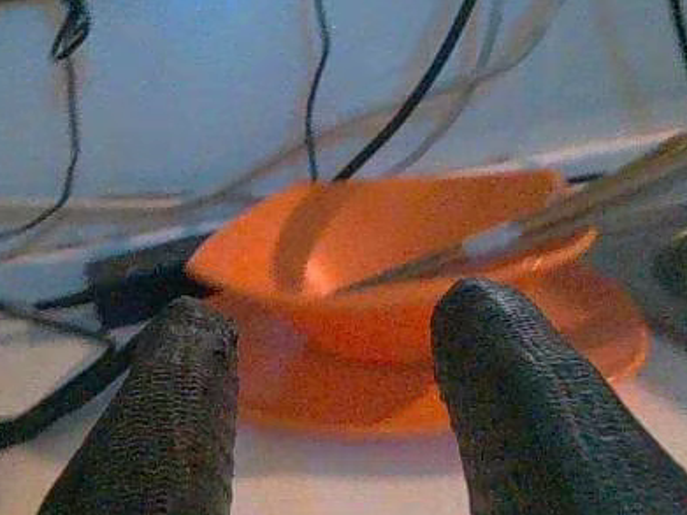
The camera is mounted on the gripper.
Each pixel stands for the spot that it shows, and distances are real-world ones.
spatial distance pixel (202, 275) to pixel (482, 471): 0.231 meters
farther from lens, pixel (269, 166) or pixel (633, 166): Pixel (269, 166)
farther from viewpoint pixel (482, 471) vs pixel (556, 41): Pixel (556, 41)
closest between pixel (111, 294) and pixel (202, 275): Pixel (202, 275)
camera range to pixel (673, 385): 0.304 meters
